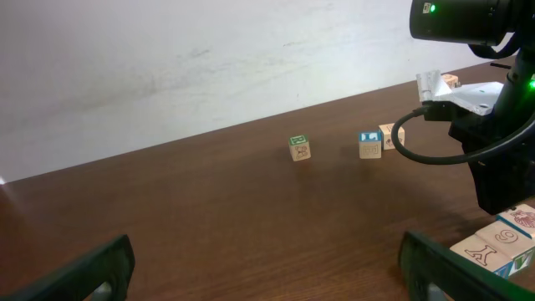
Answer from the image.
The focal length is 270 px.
How far must I translate sideways so my jaws align with the yellow-faced cube seen at x=298, y=142?
4.8 cm to the right
How far ahead of the fingertips is the yellow-faced cube seen at x=298, y=142, measured along the gripper's pointing direction?
around 33.3 cm
